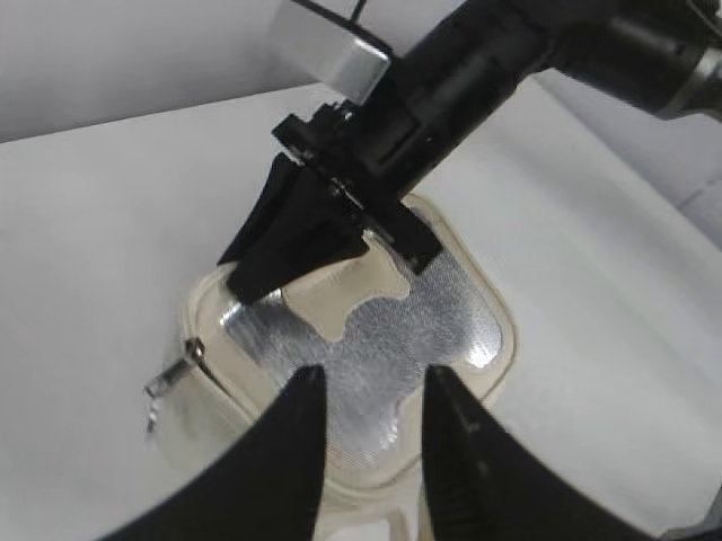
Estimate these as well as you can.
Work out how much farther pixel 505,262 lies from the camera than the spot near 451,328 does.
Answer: 26.8 cm
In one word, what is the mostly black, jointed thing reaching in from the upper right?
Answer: Robot
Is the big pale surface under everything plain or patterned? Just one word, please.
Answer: Plain
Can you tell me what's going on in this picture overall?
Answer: A black robotic arm reaches in from the upper right toward a rounded item with a beige border and a gray middle, resting on a pale surface. A small black tab sticks out near the item's left edge. Two dark, blurry fingers of the camera's own gripper show at the bottom.
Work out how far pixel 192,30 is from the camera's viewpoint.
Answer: 54.1 cm
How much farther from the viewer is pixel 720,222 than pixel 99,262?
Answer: 34.4 cm
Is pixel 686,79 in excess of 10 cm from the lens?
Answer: yes
